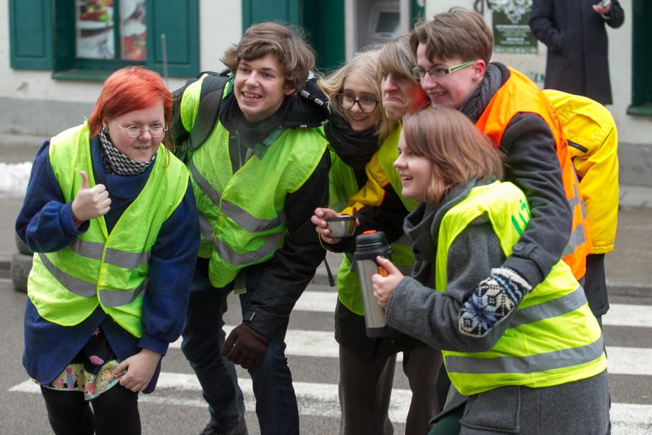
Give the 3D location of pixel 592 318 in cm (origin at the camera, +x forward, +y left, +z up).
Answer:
(303, -75, -28)

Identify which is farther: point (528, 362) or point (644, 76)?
point (644, 76)

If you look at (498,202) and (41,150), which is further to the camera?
(41,150)

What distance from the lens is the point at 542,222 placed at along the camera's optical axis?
9.75 ft

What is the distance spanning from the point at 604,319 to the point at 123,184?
175 inches

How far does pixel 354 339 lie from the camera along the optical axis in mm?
4145

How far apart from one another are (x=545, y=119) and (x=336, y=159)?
3.77 ft

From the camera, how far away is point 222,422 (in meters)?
4.78

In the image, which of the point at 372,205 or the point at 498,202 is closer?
the point at 498,202

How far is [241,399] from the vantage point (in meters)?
4.86

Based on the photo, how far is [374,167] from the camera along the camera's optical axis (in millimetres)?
3979

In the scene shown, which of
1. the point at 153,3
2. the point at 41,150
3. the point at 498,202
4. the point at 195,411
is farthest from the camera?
the point at 153,3

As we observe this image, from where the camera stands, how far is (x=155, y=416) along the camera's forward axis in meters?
5.41

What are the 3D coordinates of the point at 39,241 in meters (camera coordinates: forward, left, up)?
(3.50, 0.94, -0.08)

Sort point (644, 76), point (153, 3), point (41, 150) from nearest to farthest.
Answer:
point (41, 150)
point (644, 76)
point (153, 3)

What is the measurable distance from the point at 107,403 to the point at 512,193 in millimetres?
1637

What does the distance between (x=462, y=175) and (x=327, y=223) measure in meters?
1.01

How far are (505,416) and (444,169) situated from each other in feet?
2.30

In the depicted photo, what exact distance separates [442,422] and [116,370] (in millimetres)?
1168

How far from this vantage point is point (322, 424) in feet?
17.4

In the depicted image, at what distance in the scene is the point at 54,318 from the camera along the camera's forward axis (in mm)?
3668

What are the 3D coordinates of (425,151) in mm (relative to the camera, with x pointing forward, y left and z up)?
(2990, -278, 184)

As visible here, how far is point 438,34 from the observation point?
3219 millimetres
